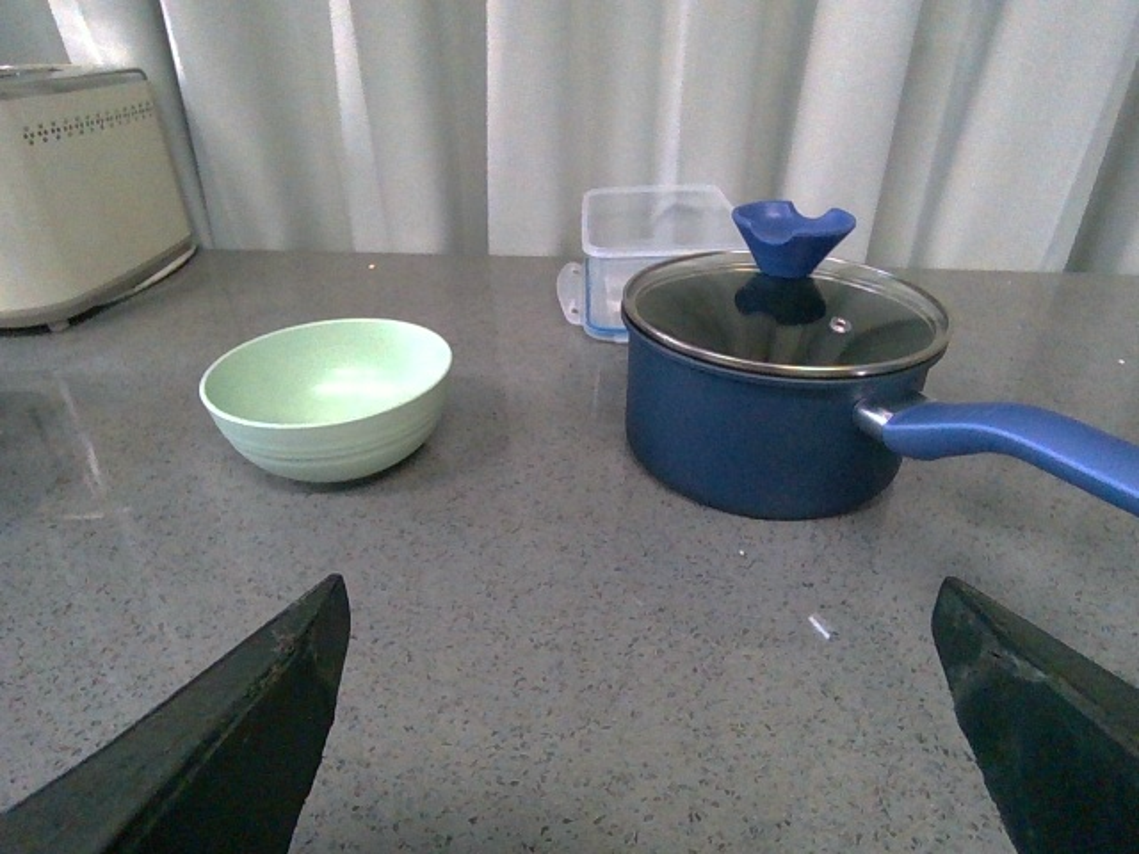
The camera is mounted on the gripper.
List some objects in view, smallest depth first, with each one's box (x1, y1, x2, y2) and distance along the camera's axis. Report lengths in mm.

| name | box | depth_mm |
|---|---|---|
| blue pot with lid | [621, 201, 1139, 520] | 317 |
| light green bowl | [199, 318, 452, 482] | 451 |
| beige toaster | [0, 66, 196, 329] | 606 |
| clear plastic container | [559, 185, 746, 342] | 722 |

